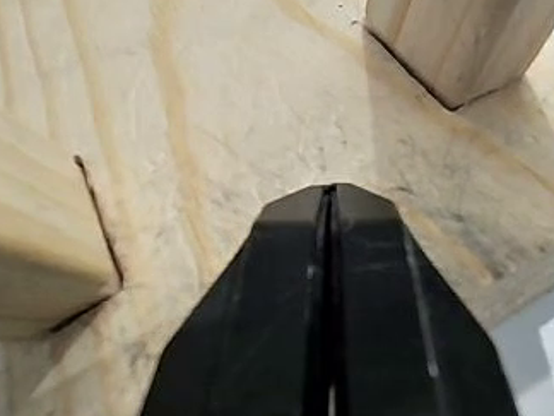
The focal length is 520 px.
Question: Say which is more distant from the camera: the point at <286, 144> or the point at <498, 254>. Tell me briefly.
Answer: It's the point at <286, 144>.

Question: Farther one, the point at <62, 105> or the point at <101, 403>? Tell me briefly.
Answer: The point at <62, 105>, by depth.

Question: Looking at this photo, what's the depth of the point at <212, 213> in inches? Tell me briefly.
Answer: I'd say 4 in.

